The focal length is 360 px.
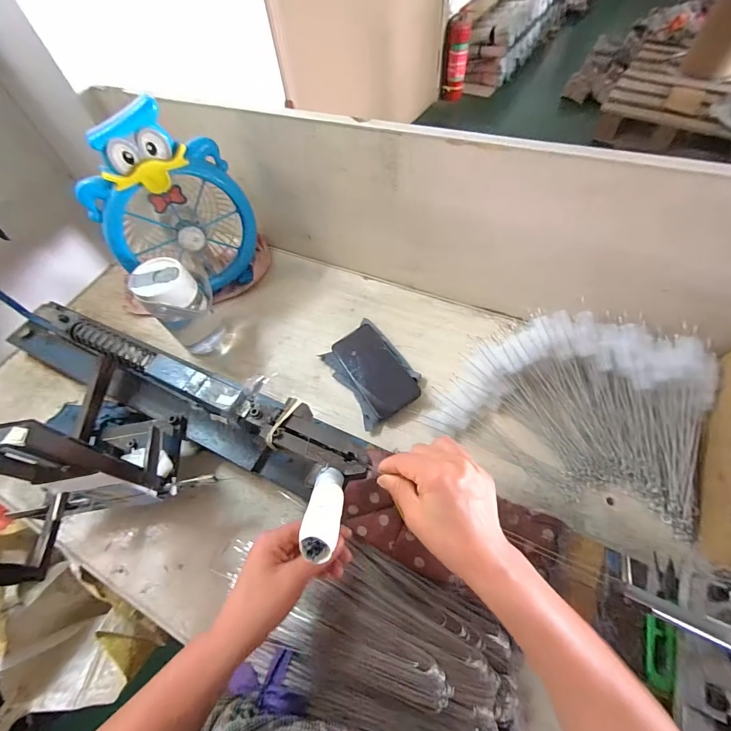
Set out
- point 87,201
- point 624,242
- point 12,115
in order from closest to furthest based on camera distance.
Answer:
point 624,242, point 87,201, point 12,115

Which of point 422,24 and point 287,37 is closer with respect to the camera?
point 287,37

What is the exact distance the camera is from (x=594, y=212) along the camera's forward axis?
0.44 meters

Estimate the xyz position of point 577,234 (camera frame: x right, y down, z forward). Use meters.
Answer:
(0.278, -0.173, 0.468)

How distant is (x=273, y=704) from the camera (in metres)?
0.36

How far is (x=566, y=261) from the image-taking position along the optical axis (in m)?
0.50

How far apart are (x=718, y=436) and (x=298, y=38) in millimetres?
2174

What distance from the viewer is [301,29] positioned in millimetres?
1653

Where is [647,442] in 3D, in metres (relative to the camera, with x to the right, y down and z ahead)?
(0.366, 0.100, 0.461)

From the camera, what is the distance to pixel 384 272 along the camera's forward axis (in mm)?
665

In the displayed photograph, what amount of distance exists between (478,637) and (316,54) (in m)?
2.30

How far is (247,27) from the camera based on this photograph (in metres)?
1.13

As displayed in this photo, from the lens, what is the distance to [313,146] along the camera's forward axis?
53.9 centimetres

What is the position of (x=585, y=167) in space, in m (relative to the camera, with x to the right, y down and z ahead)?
(0.255, -0.229, 0.412)

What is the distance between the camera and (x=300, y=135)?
1.754ft

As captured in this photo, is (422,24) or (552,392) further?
(422,24)

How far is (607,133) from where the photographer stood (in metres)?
2.16

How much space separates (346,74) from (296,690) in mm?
2393

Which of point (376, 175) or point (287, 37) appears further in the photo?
point (287, 37)

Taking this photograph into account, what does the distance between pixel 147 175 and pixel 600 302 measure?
2.185ft

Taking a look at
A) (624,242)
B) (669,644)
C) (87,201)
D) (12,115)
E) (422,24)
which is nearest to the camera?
(669,644)

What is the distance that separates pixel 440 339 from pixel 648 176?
0.32 m

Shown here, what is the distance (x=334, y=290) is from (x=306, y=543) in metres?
0.51
